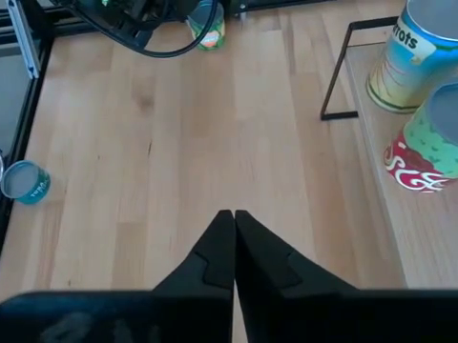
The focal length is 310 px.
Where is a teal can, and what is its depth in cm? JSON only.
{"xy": [26, 181], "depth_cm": 48.9}
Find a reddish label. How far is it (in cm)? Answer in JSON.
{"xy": [411, 170], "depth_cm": 26.1}
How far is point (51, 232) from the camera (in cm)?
47.9
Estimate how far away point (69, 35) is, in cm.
65.4
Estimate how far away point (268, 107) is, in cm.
51.0
